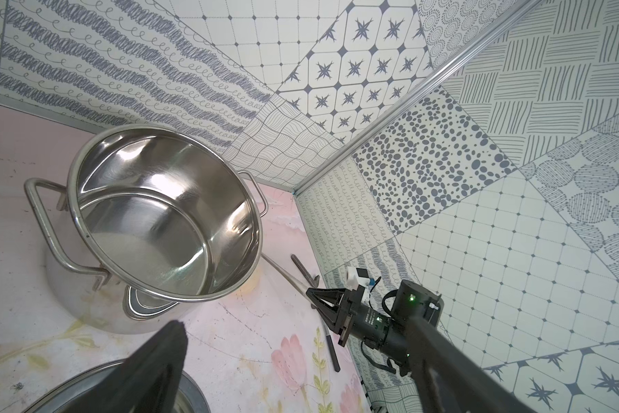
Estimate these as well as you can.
Is the gripper going to be short of the steel pot at [87, 314] even after moving 23 centimeters in the direction it points?
[A] Yes [B] No
B
Looking down from my wrist, is the steel pot at [87, 314] off to my left?
[A] No [B] Yes
B
